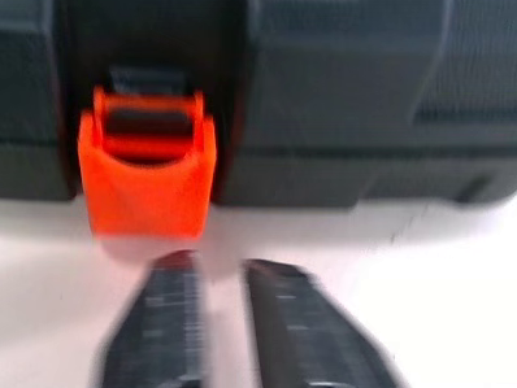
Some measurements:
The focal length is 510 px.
I'd like to know the width of the latch. I need it in meters. Answer in JSON. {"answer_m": 0.027}
